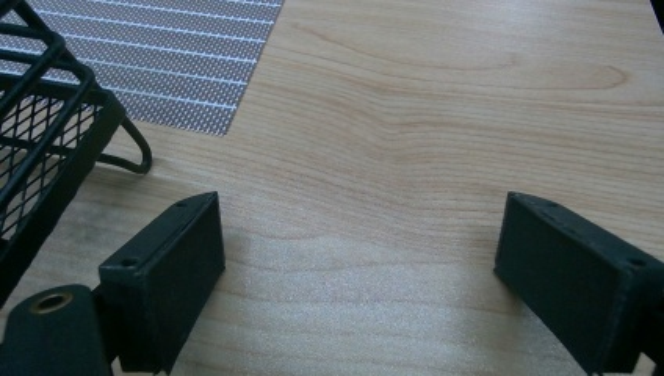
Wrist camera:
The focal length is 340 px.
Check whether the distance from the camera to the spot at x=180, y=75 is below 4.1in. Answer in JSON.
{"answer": false}
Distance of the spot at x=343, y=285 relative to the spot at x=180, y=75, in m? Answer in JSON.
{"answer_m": 0.106}
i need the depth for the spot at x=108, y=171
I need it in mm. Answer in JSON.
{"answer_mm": 117}
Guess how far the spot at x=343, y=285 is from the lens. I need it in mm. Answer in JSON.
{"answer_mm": 99}
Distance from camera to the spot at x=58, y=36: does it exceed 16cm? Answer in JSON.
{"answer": false}
